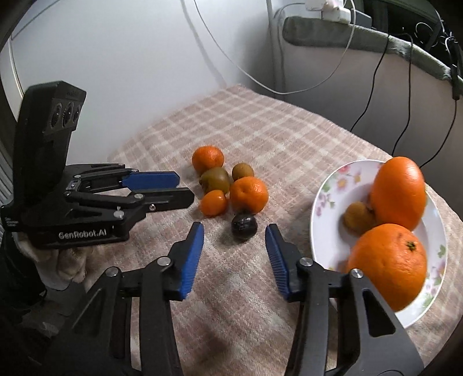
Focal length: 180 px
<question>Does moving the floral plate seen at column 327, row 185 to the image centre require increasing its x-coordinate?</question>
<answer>no</answer>
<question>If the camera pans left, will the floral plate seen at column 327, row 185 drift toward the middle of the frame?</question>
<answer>no</answer>
